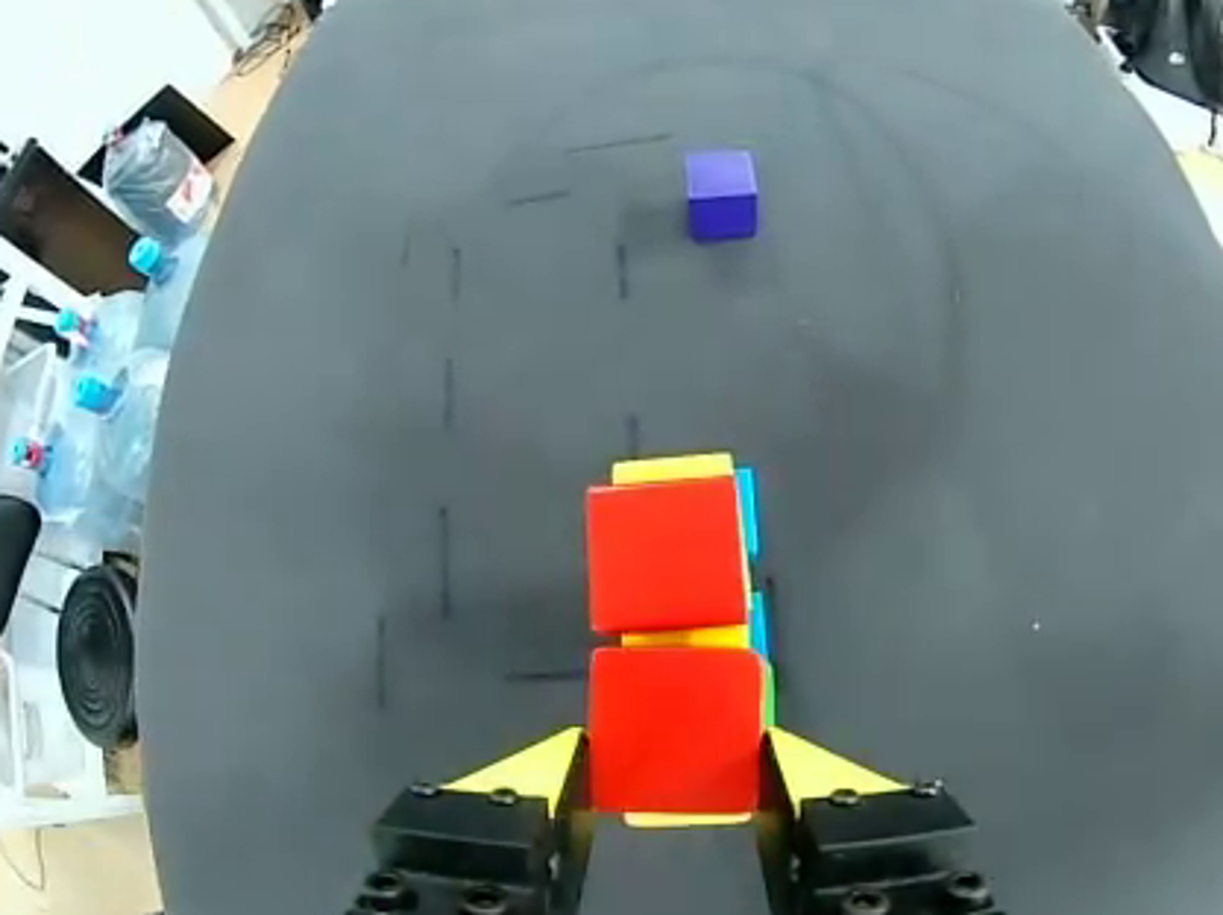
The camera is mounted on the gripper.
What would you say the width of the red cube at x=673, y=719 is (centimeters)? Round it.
3

